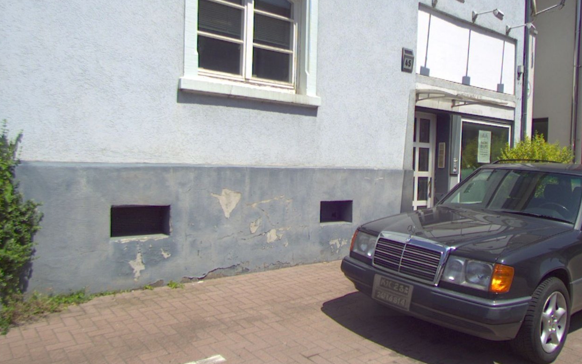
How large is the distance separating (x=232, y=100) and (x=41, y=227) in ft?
7.69

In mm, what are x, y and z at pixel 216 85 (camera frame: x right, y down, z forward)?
(-829, -1041, 5229)

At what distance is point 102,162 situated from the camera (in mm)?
4614

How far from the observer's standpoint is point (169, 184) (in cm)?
494

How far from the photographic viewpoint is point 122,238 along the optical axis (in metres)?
4.73

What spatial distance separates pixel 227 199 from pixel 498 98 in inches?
238

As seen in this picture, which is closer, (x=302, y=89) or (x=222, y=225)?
(x=222, y=225)

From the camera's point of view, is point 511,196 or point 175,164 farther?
point 511,196

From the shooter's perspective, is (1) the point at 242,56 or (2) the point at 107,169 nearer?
(2) the point at 107,169

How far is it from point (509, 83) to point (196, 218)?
701 cm

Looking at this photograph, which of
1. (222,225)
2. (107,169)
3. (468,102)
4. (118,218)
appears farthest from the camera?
(468,102)

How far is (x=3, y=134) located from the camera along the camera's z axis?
4163 mm

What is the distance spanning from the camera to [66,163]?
4.39 meters

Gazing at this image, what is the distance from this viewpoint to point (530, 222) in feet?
12.4

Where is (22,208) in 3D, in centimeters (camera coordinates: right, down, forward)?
(-228, 22, 407)

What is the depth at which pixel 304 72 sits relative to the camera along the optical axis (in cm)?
607

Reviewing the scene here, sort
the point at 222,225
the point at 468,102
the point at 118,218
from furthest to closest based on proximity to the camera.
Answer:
the point at 468,102, the point at 222,225, the point at 118,218

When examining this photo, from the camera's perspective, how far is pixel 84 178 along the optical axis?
175 inches

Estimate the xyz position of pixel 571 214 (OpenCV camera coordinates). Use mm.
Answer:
(2500, 280, 4039)

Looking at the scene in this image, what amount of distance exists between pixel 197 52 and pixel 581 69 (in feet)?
40.5

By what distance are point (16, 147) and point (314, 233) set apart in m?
3.46

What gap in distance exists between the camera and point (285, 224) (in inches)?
230

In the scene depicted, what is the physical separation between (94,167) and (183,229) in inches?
43.0
